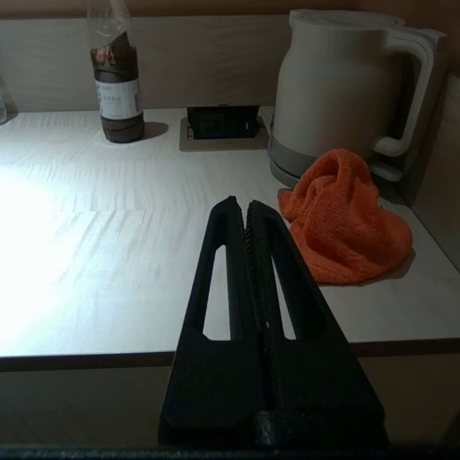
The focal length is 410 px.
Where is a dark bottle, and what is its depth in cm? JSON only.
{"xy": [115, 69], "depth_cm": 56.2}
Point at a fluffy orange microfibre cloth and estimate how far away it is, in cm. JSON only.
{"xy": [351, 235], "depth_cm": 36.9}
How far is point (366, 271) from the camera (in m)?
0.38
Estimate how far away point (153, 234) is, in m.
0.45
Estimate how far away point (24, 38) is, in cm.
65.8
